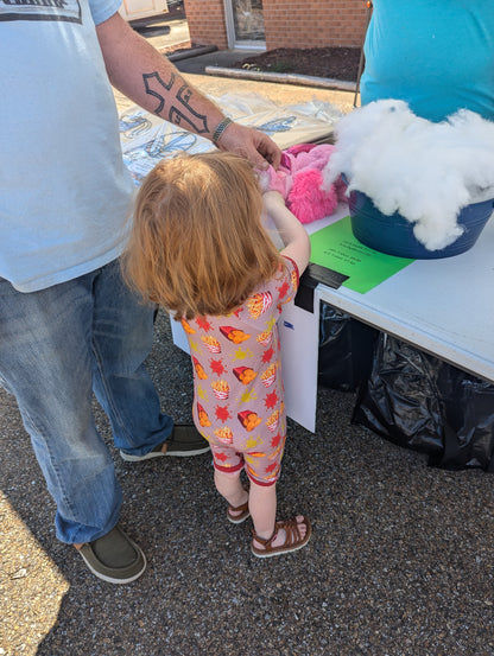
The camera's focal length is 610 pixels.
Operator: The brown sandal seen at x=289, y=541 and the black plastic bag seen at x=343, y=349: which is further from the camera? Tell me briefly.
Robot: The black plastic bag is farther.
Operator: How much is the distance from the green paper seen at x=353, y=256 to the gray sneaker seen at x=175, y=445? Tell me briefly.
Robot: I get 0.79m.
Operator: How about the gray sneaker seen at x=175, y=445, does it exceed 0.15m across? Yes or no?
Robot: No
